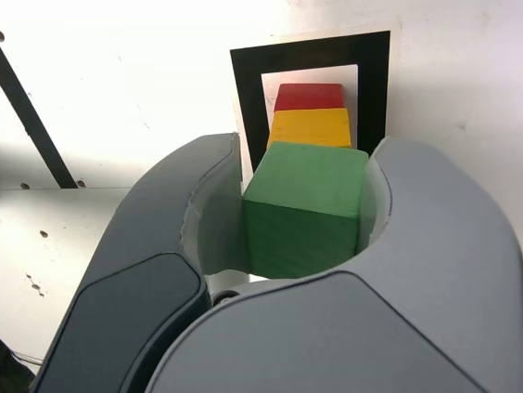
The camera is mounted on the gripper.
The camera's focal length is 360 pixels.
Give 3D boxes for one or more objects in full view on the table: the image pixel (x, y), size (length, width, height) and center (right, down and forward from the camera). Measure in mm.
1. red block: [289, 96], [39, 6, 33], [30, -64, 222] mm

